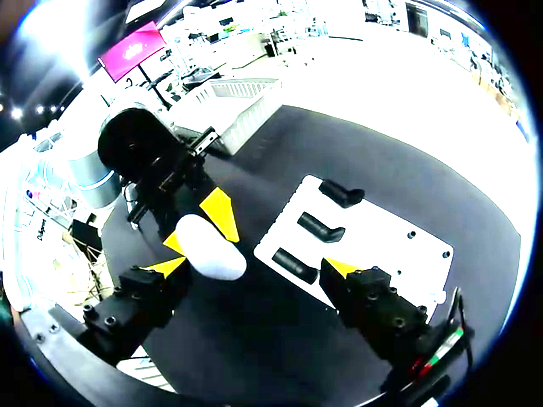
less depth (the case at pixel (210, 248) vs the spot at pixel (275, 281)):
The case at pixel (210, 248).
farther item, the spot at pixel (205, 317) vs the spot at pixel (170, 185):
The spot at pixel (205, 317).
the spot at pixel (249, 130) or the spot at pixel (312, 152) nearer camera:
The spot at pixel (312, 152).
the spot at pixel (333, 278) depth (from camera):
87 millimetres.
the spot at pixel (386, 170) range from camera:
258 millimetres.
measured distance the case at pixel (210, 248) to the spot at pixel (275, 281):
166 millimetres.
